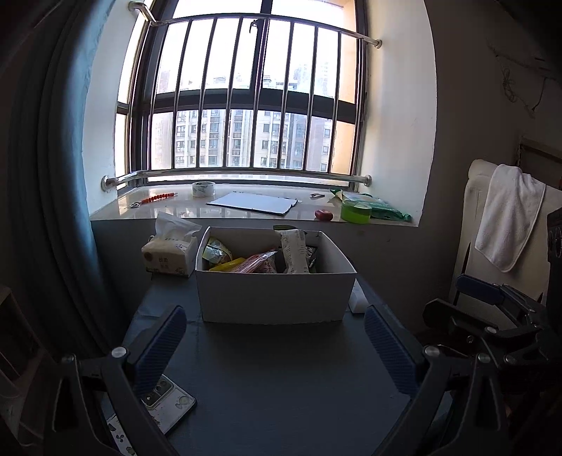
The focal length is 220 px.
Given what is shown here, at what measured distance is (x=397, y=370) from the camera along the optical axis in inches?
2.80

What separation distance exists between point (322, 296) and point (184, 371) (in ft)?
0.903

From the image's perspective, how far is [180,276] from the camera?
0.507 metres

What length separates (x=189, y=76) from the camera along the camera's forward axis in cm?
73.1

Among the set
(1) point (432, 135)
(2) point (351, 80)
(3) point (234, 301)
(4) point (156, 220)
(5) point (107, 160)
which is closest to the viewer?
(3) point (234, 301)

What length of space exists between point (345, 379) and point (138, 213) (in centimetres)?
69.7

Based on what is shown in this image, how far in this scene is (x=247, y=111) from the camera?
0.864 metres

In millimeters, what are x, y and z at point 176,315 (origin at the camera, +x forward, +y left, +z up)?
(96, 51, -37)

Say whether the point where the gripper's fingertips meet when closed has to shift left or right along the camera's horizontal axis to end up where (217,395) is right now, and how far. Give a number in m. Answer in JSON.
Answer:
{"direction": "left", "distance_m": 0.086}

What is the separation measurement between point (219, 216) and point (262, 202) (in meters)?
0.191

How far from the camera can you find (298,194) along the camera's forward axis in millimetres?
952

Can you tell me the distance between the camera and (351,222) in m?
0.650

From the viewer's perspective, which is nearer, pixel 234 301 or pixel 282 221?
pixel 234 301

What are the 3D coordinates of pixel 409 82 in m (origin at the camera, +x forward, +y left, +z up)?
(0.597, -0.570, 0.694)

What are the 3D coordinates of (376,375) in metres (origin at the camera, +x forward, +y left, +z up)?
(0.288, -0.169, -0.226)

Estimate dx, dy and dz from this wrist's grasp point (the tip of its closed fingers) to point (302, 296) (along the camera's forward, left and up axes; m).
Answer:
(0.246, -0.045, -0.061)

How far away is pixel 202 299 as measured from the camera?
36.0 cm

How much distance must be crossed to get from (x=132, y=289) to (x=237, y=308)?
1.646 ft

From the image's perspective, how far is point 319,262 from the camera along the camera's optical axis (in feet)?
1.828

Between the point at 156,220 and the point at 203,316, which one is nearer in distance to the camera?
the point at 203,316

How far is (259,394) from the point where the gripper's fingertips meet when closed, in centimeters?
22.9

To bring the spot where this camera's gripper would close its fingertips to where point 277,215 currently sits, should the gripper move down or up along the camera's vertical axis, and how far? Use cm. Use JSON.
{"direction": "up", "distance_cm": 11.6}

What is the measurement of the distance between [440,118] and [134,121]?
1.345 meters

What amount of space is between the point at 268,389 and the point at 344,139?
1135 mm

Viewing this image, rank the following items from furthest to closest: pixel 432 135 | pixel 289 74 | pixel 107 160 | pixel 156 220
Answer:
pixel 289 74 > pixel 107 160 > pixel 432 135 > pixel 156 220

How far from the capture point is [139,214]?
57.3cm

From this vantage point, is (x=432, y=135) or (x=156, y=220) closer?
(x=156, y=220)
